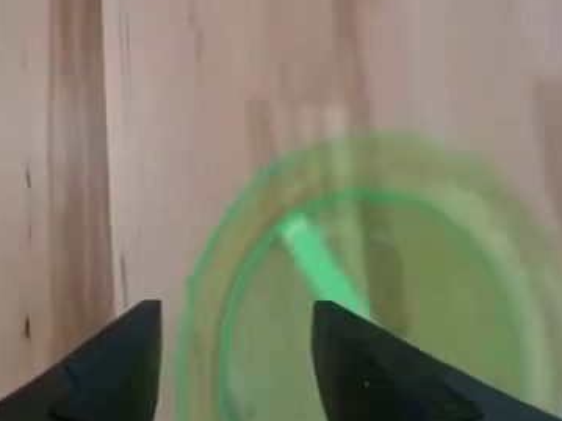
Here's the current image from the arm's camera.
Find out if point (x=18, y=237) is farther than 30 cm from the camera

no

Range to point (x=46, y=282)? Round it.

14 cm

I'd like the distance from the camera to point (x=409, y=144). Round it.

21 cm

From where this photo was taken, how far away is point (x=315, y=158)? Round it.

19 cm

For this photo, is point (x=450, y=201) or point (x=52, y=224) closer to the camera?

point (x=52, y=224)

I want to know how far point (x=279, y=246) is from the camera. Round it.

17 cm

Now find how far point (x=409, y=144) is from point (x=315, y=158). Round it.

4 cm

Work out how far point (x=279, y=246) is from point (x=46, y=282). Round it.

8 cm

